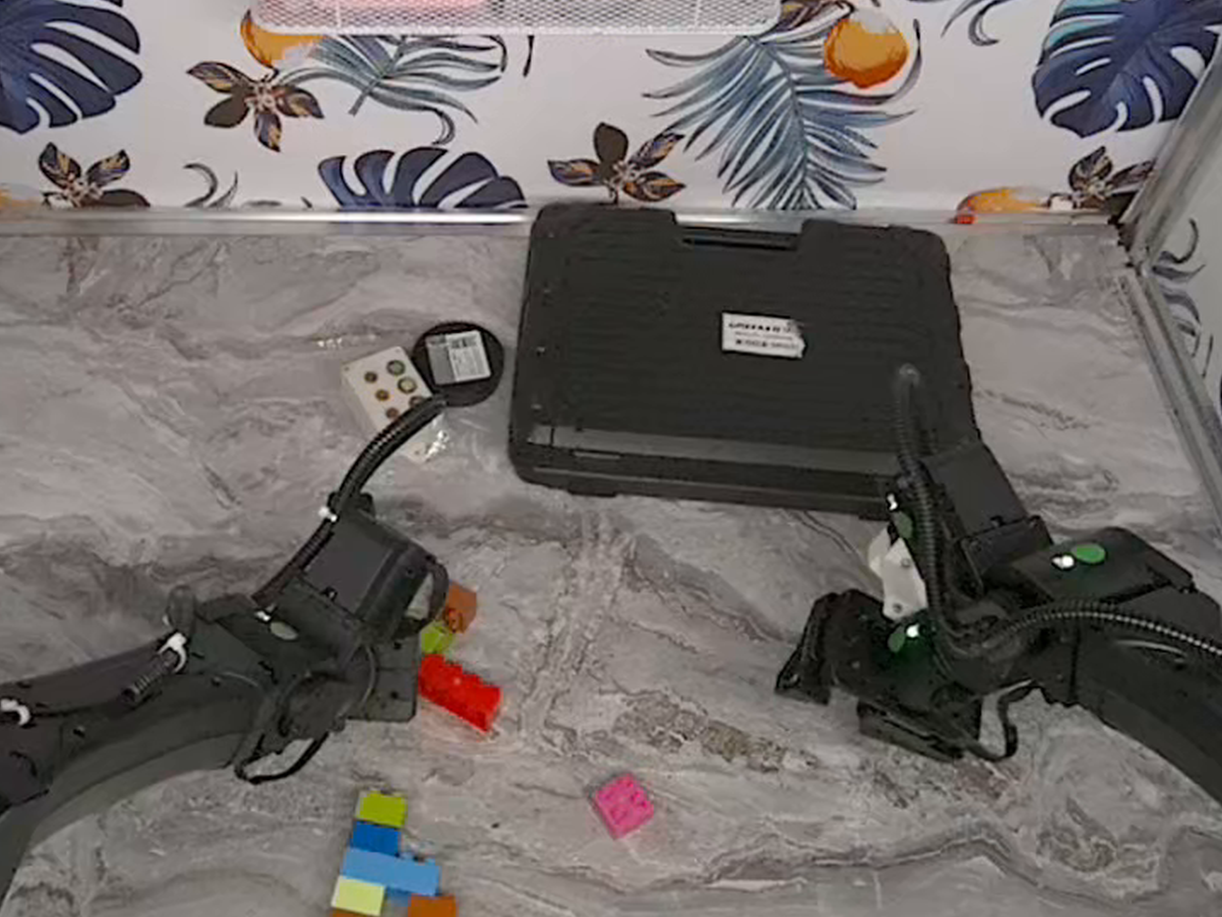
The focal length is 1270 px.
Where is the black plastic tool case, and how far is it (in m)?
(642, 354), 1.052 m
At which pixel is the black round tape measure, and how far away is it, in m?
(459, 361), 1.113 m
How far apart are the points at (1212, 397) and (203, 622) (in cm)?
97.5
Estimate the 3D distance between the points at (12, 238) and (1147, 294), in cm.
110.6
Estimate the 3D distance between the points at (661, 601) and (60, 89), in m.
0.709
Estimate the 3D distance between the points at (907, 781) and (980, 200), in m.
0.632
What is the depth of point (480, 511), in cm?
103.6
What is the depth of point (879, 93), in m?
1.162
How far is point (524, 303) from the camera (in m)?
1.119
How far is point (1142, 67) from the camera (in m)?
1.142
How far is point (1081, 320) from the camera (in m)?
1.177
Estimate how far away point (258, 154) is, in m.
1.231
